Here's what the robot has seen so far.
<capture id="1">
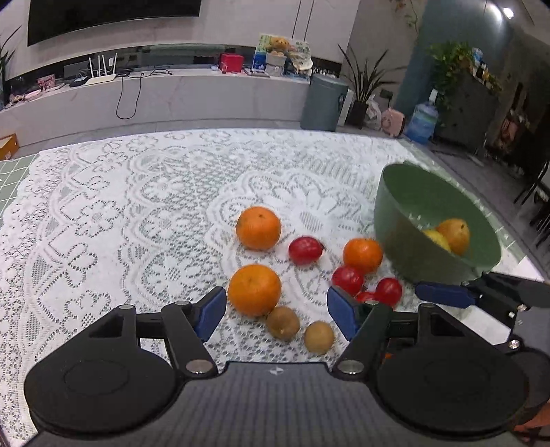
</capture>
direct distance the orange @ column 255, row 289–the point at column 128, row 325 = 5 in
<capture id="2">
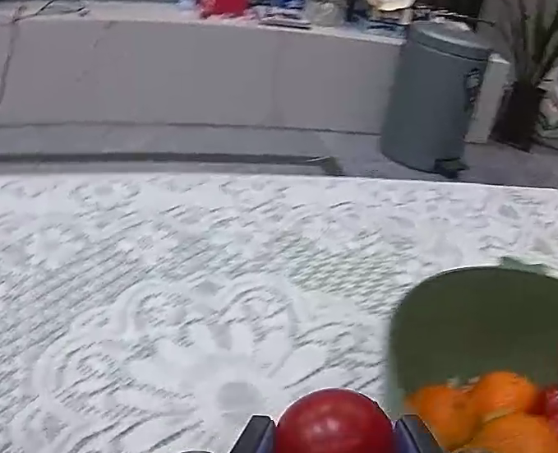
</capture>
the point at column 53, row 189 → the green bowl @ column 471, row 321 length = 15 in
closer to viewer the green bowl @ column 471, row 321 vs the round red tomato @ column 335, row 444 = the round red tomato
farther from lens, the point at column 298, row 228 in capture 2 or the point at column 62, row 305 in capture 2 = the point at column 298, row 228 in capture 2
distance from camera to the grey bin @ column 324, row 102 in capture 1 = 60 in
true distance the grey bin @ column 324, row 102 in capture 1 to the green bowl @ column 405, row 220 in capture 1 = 60 in
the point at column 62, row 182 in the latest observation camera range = 21 in
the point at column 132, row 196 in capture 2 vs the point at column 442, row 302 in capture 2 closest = the point at column 442, row 302 in capture 2
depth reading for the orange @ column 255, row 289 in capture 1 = 8 in
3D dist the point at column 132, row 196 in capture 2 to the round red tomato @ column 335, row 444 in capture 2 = 17 in
